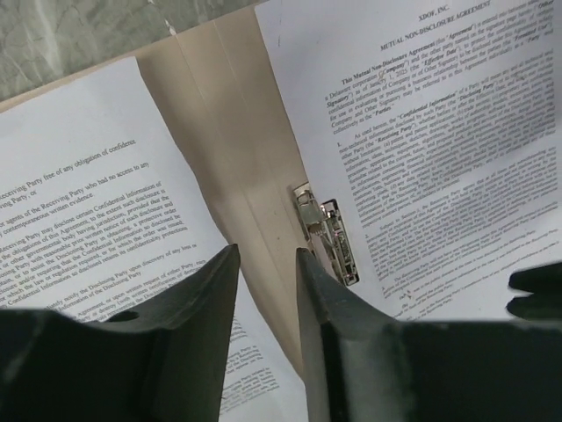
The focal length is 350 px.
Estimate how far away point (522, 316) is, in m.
0.16
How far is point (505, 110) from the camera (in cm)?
23.4
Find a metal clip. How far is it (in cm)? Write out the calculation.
Pixel: (320, 220)
Endpoints: (308, 240), (344, 229)
Span in pixels = sqrt((344 - 308)^2 + (240 - 229)^2) = 38 px
Real span ≈ 2.7 cm
Depth = focal length * real span / span in pixels = 350 * 2.7 / 38 = 24.9 cm
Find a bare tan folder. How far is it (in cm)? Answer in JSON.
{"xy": [207, 75], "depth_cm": 18.4}
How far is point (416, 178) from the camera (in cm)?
23.6
